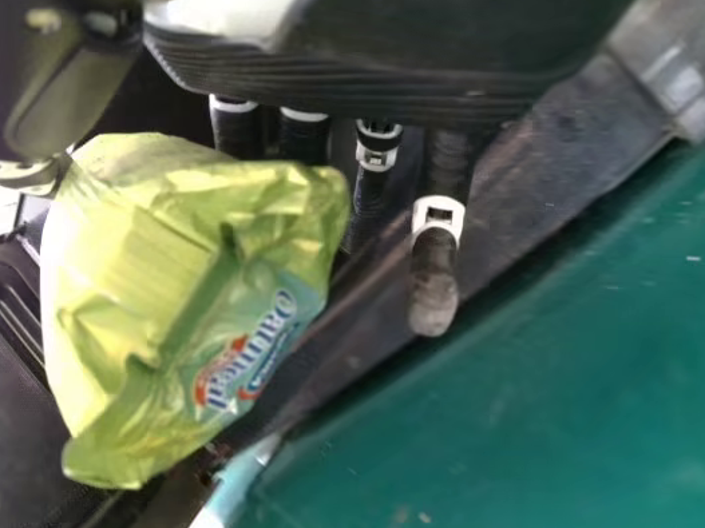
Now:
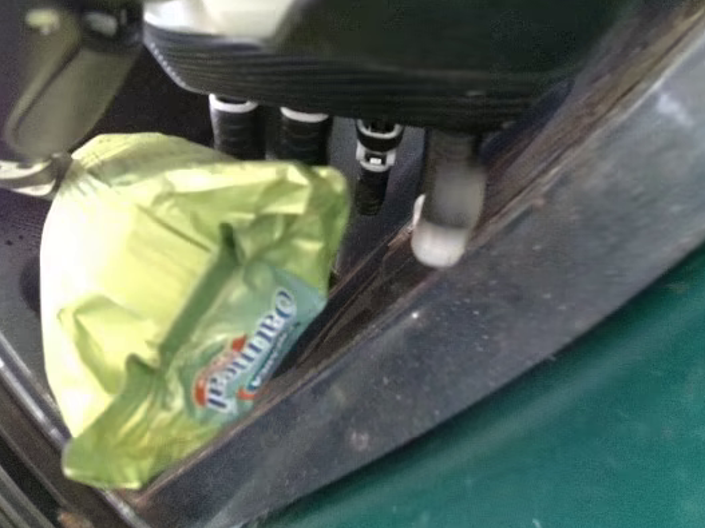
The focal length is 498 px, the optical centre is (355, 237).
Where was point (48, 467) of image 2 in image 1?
hidden
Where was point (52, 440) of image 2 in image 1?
hidden
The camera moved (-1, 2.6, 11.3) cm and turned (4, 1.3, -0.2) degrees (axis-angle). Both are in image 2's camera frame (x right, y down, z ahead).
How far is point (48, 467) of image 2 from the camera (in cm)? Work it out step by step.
In image 1: hidden, so can't triangulate
Estimated depth ≈ 21.0 cm
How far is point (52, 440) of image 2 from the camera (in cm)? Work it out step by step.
In image 1: hidden, so can't triangulate
Estimated depth ≈ 21.8 cm
